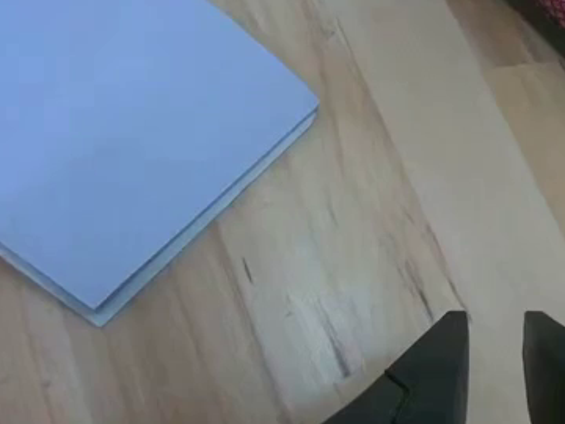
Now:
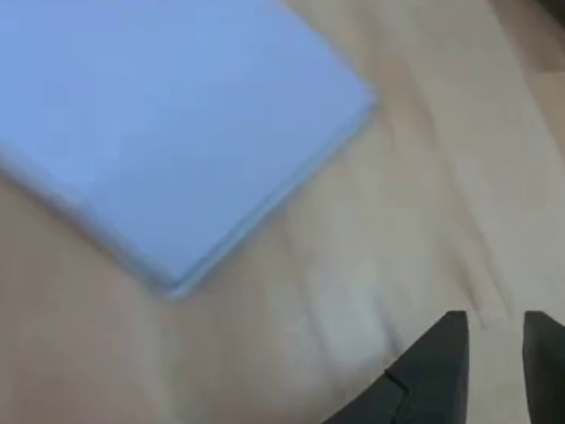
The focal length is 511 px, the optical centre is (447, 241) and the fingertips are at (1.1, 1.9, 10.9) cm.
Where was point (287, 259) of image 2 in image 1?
[226, 275]
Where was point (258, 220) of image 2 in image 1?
[193, 236]
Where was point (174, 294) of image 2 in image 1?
[95, 319]
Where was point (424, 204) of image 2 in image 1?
[374, 210]
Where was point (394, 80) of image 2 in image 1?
[342, 83]
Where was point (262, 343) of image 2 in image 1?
[197, 365]
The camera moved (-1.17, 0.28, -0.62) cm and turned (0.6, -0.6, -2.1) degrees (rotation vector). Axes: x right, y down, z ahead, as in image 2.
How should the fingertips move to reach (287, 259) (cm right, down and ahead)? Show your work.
In image 1: (226, 275)
Lens distortion: small
Corrected for the turn = (226, 275) rotated by (-0.6, 0.6, 2.1) degrees = (231, 272)
Shift in x = 231 - 287 = -56 px
Pixels from centre = 231 - 447 = -216 px
Depth = (focal length * move right - pixels from centre * move ahead) / shift = (511 * (-1.17) - (-216) * (-0.62)) / (-56) = (-597.87 - 133.92) / (-56) = -731.79 / (-56) = 13.1 cm
Right of the camera = (x - centre x) * depth / focal length = (287 - 447) * 13.1 / 511 = -4.1 cm
Down from the camera = (y - centre y) * depth / focal length = (259 - 241) * 13.1 / 511 = 0.5 cm
From the fingertips = (right, down, depth) - fingertips = (-4.1, 0.5, 13.1) - (1.1, 1.9, 10.9) = (-5.2, -1.4, 2.2) cm
Between the fingers? no
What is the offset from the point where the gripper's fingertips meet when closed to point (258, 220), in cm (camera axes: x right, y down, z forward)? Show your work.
In image 1: (193, 236)
Lens distortion: small
Corrected for the turn = (193, 236) rotated by (-0.6, 0.6, 2.1) degrees = (200, 232)
Shift in x = 200 - 258 = -58 px
Pixels from centre = 200 - 447 = -247 px
Depth = (focal length * move right - pixels from centre * move ahead) / shift = (511 * (-1.17) - (-247) * (-0.62)) / (-58) = (-597.87 - 153.14) / (-58) = -751.01 / (-58) = 12.9 cm
Right of the camera = (x - centre x) * depth / focal length = (258 - 447) * 12.9 / 511 = -4.8 cm
Down from the camera = (y - centre y) * depth / focal length = (220 - 241) * 12.9 / 511 = -0.5 cm
From the fingertips = (right, down, depth) - fingertips = (-4.8, -0.5, 12.9) - (1.1, 1.9, 10.9) = (-5.9, -2.4, 2.0) cm
Between the fingers? no
